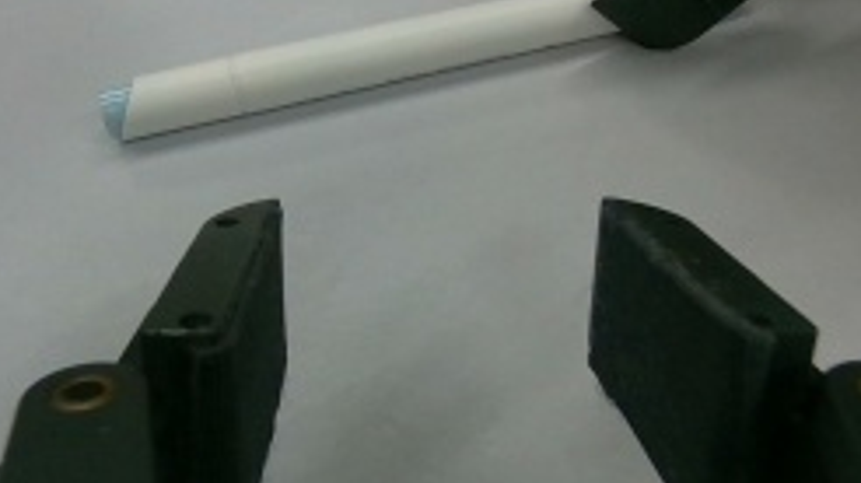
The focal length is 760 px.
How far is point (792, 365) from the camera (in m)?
0.06
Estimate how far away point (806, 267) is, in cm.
13.9
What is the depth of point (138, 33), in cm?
18.2
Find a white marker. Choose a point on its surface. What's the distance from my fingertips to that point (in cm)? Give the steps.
Where the fingertips would meet: pixel (446, 250), depth ~ 11.2 cm
White marker: pixel (267, 78), depth ~ 16.2 cm
Forward = object depth - fingertip depth = 16.2 - 11.2 = 5.0 cm
Right of the fingertips ~ -3.3 cm
Down from the fingertips ~ -3.4 cm
Total distance = sqrt(forward**2 + right**2 + down**2) = sqrt(5.0**2 + (-3.3)**2 + (-3.4)**2) = 6.9 cm
